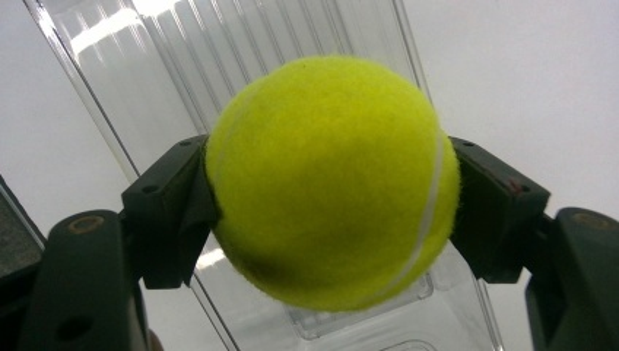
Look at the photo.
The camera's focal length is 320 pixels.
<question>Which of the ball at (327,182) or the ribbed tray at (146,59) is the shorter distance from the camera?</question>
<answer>the ball</answer>
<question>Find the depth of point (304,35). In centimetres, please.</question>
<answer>16.2 cm</answer>
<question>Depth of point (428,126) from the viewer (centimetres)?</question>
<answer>6.1 cm</answer>
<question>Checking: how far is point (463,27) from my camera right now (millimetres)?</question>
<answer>164 mm</answer>
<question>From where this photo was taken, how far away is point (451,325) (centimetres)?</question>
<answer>21.2 cm</answer>
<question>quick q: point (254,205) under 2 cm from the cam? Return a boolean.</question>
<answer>false</answer>
